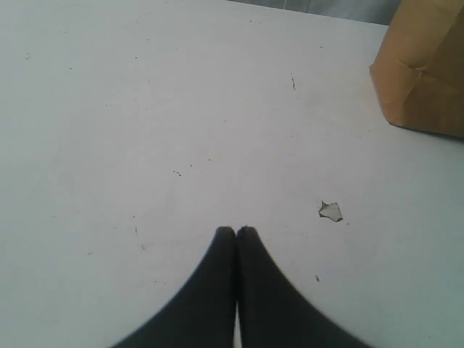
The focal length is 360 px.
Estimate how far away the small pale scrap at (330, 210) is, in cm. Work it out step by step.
True span ≈ 1.7 cm
Endpoints: (321, 207), (340, 213)
Span in pixels = √((340 - 321)² + (213 - 207)²) = 20 px
Depth = focal length × true span / span in pixels = 360 × 1.7 / 20 = 30.6 cm
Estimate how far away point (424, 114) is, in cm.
39.5
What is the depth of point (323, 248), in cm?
27.9
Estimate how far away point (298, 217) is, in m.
0.298
